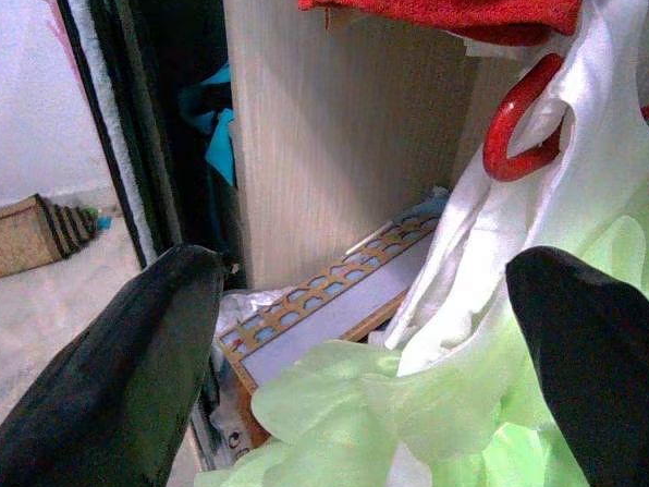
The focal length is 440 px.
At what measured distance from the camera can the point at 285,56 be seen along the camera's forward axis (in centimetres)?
49.0

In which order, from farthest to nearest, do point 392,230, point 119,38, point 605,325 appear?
point 392,230
point 119,38
point 605,325

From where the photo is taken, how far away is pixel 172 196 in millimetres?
482

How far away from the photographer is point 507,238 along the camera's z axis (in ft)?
0.549

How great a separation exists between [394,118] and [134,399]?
60.6 centimetres

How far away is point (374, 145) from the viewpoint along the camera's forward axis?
62.9 cm

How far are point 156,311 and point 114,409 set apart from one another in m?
0.016

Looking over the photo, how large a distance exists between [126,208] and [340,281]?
1.001ft

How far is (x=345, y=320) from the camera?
0.543 meters

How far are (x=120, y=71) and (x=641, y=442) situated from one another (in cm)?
41.6

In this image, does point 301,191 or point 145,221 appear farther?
point 301,191

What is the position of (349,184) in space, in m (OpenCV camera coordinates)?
(0.036, -0.086, 0.644)

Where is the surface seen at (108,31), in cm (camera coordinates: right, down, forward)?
(-17.2, -16.9, 34.8)

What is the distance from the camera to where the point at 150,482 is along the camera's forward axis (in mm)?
71

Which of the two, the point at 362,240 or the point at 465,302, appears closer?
the point at 465,302

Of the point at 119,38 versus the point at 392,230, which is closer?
the point at 119,38

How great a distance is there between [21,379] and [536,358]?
3.576ft

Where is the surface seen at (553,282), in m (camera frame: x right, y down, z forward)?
(0.044, 0.008, 0.084)

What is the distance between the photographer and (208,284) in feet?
0.307

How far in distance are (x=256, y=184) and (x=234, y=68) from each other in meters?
0.145

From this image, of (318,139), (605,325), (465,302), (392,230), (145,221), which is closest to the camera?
(605,325)

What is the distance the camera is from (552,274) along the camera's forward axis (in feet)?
0.280

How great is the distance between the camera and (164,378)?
2.86 inches
